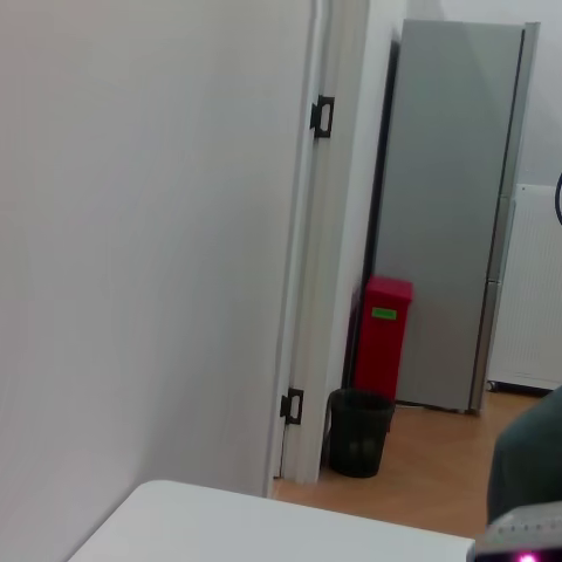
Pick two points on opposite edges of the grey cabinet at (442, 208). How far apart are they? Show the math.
Real size ≈ 172.0 cm
Edge pixels: (416, 404), (467, 22)
Size in the image = √((467 − 416)² + (404 − 22)²) = 385 px
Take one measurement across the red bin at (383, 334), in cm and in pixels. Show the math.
Real size ≈ 18.5 cm
Edge pixels: (358, 334), (403, 342)
Size in the image = √((403 − 358)² + (342 − 334)²) = 46 px
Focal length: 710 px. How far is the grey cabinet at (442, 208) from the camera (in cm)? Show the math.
Depth = focal length × real size / size in the image = 710 × 172.0 / 385 = 317.2 cm
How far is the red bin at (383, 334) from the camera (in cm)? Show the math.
Depth = focal length × real size / size in the image = 710 × 18.5 / 46 = 285.5 cm
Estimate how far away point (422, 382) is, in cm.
335.5
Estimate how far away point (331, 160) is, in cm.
231.1
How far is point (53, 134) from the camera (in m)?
0.52
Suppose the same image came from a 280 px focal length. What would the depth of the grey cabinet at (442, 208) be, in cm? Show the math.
Depth = focal length × real size / size in the image = 280 × 172.0 / 385 = 125.1 cm
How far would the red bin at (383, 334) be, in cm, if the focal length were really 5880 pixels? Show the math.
Depth = focal length × real size / size in the image = 5880 × 18.5 / 46 = 2364.8 cm
